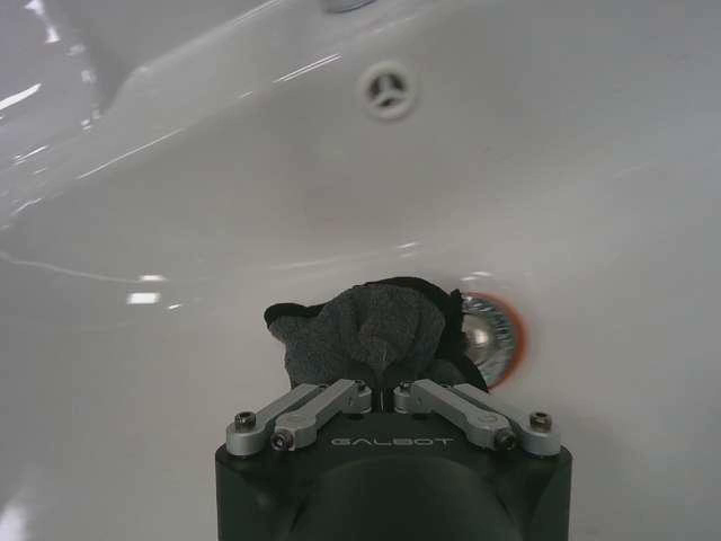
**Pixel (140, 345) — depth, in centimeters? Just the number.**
29.5

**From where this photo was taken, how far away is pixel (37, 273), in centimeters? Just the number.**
27.5

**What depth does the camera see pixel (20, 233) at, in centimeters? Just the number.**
26.2

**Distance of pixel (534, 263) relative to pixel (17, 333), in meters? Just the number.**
0.368

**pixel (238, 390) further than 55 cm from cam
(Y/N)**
N

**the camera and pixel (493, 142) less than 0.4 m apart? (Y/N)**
Y

